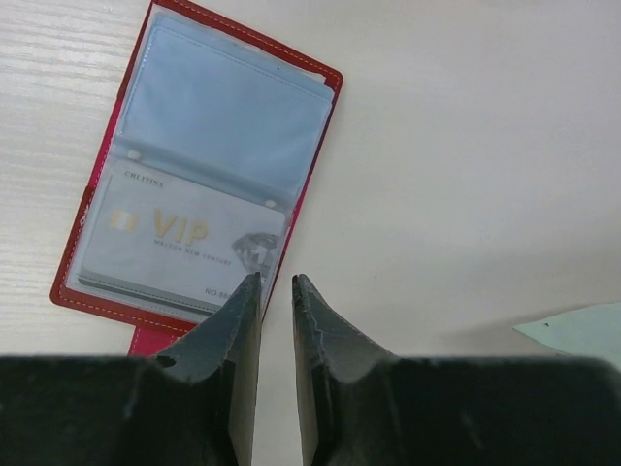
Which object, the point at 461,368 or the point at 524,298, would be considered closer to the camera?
the point at 461,368

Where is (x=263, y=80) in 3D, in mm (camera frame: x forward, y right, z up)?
(208, -24, 76)

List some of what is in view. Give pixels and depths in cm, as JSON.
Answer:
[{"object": "card holder", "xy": [202, 175], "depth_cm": 20.1}, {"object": "silvery-grey card", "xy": [182, 248], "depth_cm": 19.9}]

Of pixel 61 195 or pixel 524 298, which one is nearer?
pixel 61 195

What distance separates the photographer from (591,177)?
30.1 cm

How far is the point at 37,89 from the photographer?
182 mm

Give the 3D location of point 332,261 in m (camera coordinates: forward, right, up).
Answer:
(0.238, 0.012, -0.016)

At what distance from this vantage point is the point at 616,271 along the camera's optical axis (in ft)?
1.03

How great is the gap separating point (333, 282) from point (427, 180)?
0.275 ft

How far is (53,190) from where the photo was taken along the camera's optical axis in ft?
0.61

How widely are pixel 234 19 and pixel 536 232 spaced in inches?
9.05

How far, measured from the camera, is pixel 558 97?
0.29 metres

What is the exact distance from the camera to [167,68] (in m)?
0.19

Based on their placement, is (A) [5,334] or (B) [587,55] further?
(B) [587,55]

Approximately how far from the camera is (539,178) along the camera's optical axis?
0.938 ft

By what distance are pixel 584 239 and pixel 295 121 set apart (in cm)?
22.4

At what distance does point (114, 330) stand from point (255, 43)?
0.527 ft

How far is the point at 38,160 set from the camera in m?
0.18
